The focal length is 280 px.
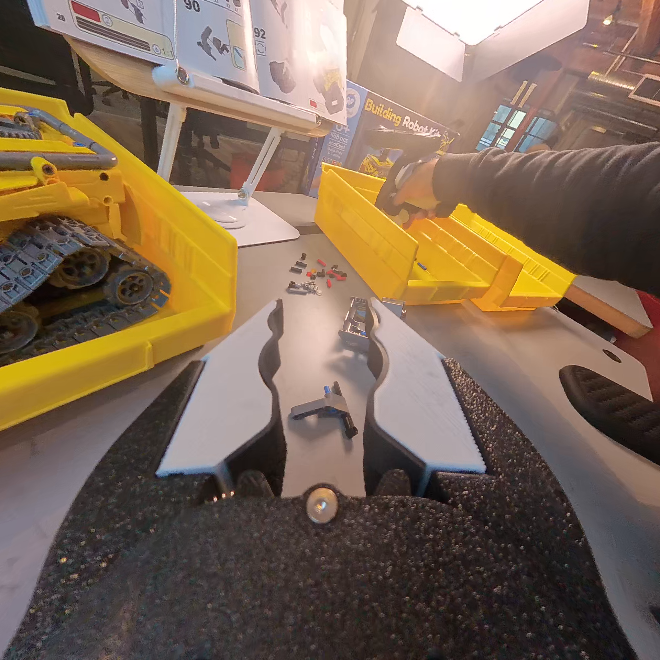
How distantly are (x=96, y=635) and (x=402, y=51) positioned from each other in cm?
82.2

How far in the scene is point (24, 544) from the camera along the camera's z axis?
0.13 meters

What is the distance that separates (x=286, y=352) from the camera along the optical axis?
272 millimetres

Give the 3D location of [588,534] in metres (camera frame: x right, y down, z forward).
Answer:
(0.219, 0.172, 0.234)

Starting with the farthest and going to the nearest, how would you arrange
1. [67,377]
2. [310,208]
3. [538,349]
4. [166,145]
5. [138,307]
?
[310,208]
[538,349]
[166,145]
[138,307]
[67,377]

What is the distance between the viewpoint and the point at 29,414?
0.14 meters

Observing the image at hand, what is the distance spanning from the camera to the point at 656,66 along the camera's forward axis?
3.90 m

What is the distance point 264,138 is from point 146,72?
6.137ft

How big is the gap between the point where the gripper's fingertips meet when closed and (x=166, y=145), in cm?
32.3

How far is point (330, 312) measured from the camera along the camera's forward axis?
1.134ft

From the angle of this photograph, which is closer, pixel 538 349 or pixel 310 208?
pixel 538 349

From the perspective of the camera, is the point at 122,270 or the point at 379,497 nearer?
the point at 379,497

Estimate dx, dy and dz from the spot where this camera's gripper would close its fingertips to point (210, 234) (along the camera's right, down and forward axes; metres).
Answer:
(-0.088, -0.056, 0.050)

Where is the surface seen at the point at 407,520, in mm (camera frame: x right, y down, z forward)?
(14, 34, 50)

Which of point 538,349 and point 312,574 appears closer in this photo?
point 312,574

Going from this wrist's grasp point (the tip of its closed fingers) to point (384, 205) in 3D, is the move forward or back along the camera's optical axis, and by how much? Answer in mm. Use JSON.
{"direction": "forward", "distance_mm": 360}

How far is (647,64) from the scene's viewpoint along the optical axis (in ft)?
12.87

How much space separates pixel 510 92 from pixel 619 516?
2.715 feet

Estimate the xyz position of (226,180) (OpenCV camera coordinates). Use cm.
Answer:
(-87.2, -125.5, 232.1)

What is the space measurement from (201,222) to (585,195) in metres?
0.38

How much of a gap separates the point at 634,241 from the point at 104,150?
0.46 meters

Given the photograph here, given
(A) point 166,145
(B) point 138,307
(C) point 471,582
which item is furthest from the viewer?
(A) point 166,145

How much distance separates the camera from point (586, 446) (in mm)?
319

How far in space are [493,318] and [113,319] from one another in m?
0.55

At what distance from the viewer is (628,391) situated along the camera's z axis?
16.23 inches

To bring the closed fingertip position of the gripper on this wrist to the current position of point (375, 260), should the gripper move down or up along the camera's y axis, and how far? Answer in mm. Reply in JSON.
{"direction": "up", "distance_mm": 82}

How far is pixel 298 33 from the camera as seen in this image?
333mm
